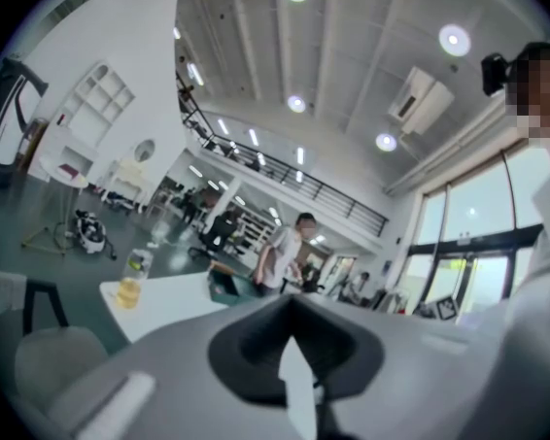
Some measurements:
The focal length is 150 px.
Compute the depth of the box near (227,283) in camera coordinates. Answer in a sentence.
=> The depth of the box near (227,283) is 0.81 meters.
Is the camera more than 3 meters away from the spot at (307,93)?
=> Yes.
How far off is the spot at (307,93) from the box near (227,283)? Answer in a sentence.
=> Measured point to point, the box near (227,283) and the spot at (307,93) are 6.33 meters apart.
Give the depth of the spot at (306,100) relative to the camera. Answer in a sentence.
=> From the lens, the spot at (306,100) is about 4.64 meters away.
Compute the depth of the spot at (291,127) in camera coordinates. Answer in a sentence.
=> The spot at (291,127) sits 5.13 meters from the camera.
